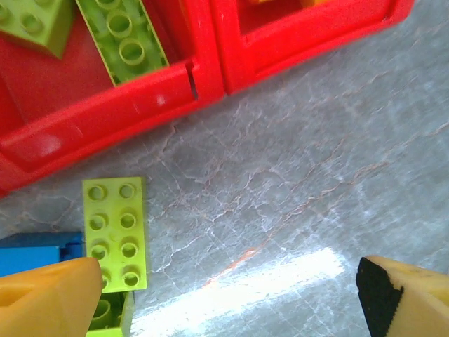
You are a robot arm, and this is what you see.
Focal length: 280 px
Input: Would moving the blue lego near (24, 250) rightward in the camera view bring it horizontally closer to the lime green lego near (114, 214)? Format: JSON
Output: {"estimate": "yes"}
Input: From the camera's viewpoint, on which side of the blue lego near (24, 250) is the lime green lego near (114, 214) not located: right or left? Format: JSON
Output: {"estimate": "left"}
